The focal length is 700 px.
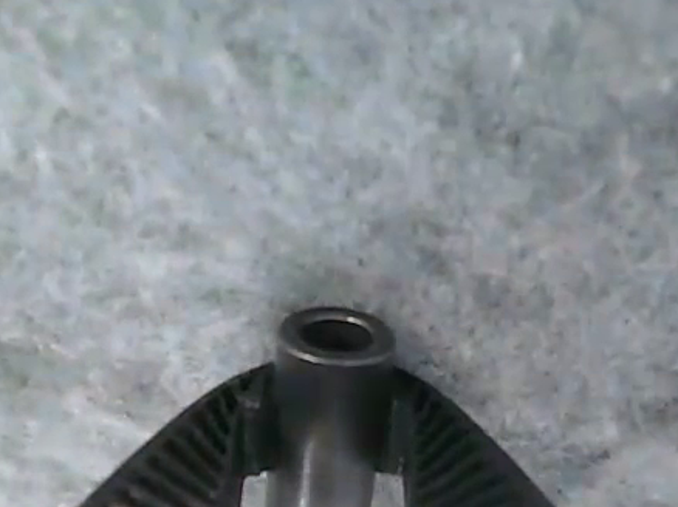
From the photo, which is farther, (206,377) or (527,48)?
(206,377)

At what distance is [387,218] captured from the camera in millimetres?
108

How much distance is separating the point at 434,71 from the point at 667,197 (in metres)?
0.040

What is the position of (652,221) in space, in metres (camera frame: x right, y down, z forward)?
(0.048, -0.005, 0.106)

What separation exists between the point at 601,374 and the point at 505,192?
37 mm

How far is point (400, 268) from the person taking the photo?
0.111m

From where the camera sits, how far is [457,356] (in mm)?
116

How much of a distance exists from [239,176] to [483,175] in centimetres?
3.7

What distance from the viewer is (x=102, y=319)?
11.6 centimetres

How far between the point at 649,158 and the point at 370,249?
4.4 cm

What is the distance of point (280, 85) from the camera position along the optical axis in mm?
102

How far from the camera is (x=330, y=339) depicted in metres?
0.111

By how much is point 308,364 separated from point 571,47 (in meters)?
0.058

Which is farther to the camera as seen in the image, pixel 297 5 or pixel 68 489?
pixel 68 489

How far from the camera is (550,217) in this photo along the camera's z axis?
0.106 meters

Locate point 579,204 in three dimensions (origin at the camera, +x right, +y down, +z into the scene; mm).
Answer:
(37, -7, 105)

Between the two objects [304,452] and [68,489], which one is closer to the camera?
[304,452]

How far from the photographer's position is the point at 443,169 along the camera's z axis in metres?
0.105

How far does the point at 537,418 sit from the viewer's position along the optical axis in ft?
0.391

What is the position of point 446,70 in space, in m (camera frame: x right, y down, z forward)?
(0.015, -0.026, 0.100)

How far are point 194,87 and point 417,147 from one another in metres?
0.033
